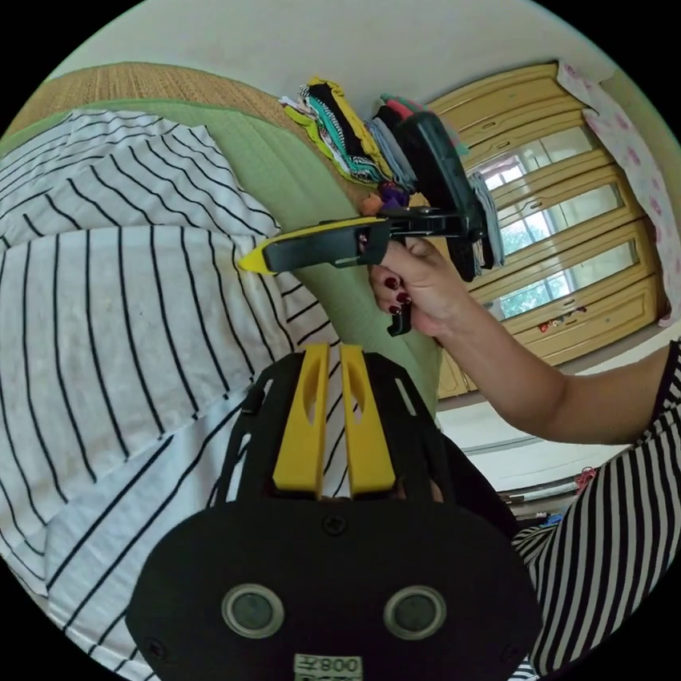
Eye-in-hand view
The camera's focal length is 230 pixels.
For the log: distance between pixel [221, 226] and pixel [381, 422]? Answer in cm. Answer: 25.5
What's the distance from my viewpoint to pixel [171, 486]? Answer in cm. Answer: 11.4
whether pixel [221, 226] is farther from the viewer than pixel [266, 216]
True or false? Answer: false
